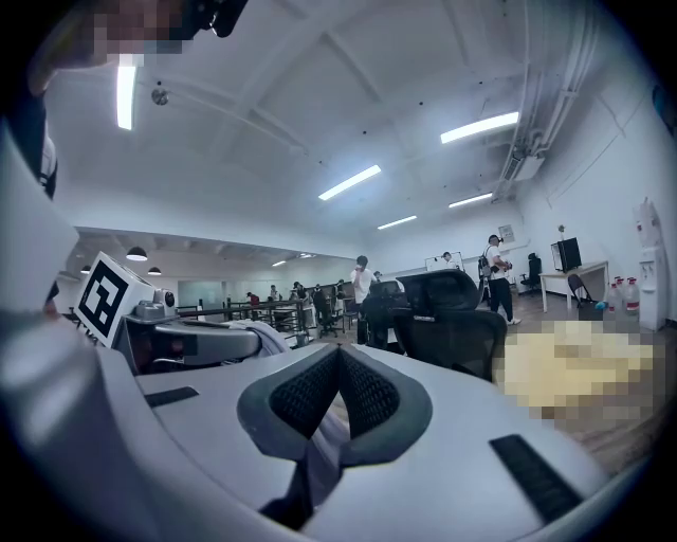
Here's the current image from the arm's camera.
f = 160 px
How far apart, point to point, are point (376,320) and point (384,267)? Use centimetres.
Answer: Approximately 467 cm
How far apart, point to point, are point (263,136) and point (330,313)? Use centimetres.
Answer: Approximately 403 cm
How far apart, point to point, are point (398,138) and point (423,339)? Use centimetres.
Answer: Approximately 345 cm
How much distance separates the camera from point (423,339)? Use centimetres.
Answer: Approximately 64 cm
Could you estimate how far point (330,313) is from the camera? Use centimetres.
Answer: Approximately 395 cm
